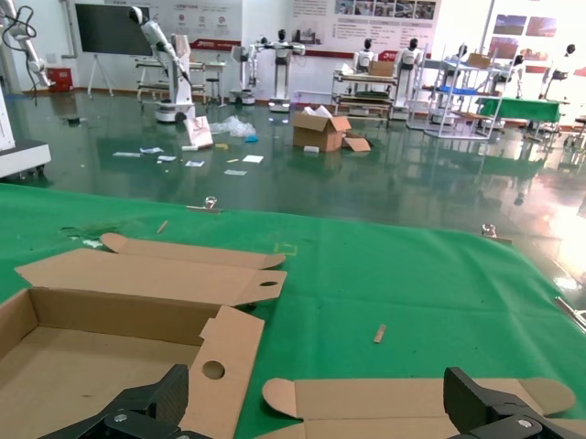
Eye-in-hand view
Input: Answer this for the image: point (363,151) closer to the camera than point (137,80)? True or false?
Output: True.
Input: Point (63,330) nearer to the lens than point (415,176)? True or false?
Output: True.
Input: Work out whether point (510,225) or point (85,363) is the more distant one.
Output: Point (510,225).
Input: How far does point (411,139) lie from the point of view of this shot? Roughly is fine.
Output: Around 4.8 m.
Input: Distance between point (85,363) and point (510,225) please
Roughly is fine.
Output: Around 3.0 m.
